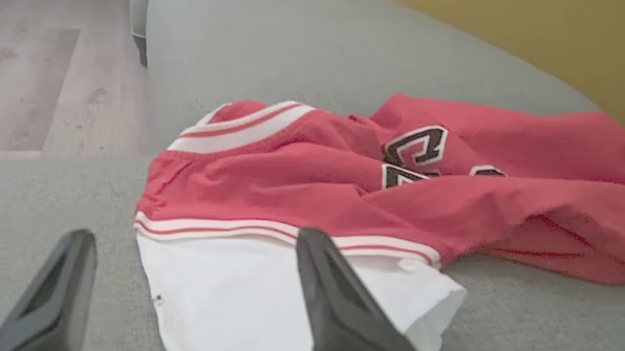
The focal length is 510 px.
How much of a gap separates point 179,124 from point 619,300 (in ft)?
1.55

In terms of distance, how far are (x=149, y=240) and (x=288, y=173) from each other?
0.09 meters

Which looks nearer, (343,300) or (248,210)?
(343,300)

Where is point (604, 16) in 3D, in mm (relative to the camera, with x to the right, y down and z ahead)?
(395, -219, 813)

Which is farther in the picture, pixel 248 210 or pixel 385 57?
pixel 385 57

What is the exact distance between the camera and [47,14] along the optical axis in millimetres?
2267

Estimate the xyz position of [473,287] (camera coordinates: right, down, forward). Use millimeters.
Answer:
(77, 55, 271)

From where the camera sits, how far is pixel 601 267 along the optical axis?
0.29 meters

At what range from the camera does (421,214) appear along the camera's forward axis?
0.28 m

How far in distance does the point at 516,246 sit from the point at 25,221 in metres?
0.27

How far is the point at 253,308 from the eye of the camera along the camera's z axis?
8.89 inches

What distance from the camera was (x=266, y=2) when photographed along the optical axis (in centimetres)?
98.3

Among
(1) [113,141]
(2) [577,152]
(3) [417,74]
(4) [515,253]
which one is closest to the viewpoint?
(4) [515,253]

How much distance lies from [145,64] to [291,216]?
1.61m

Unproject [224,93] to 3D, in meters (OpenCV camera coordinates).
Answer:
(-0.104, -0.098, 0.607)

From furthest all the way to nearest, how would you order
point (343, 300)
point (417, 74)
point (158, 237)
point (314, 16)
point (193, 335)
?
point (314, 16)
point (417, 74)
point (158, 237)
point (193, 335)
point (343, 300)

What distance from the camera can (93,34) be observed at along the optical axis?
6.624ft

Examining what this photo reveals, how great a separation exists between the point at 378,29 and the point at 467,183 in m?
0.62

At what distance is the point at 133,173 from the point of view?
0.35m

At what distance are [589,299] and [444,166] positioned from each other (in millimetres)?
100

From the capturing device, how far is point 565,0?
88.0 cm

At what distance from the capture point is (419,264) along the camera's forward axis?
25.1 centimetres

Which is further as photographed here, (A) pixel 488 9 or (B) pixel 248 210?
(A) pixel 488 9
